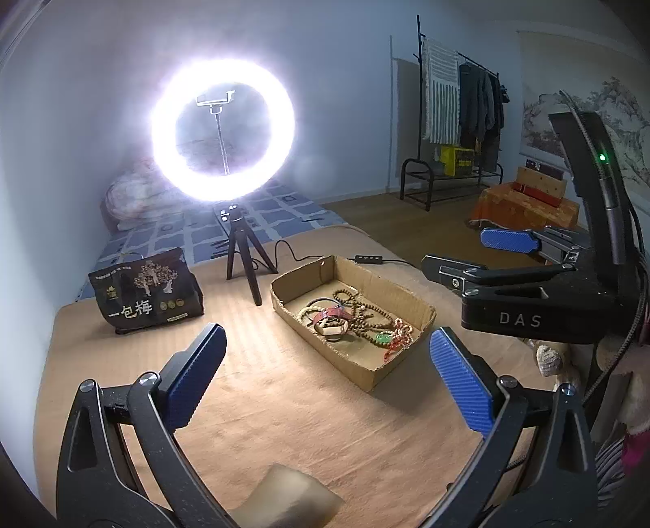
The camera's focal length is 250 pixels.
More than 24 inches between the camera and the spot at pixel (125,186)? yes
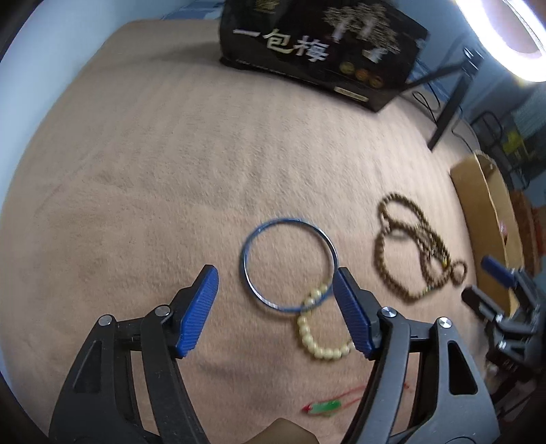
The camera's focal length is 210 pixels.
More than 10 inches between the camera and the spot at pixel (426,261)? no
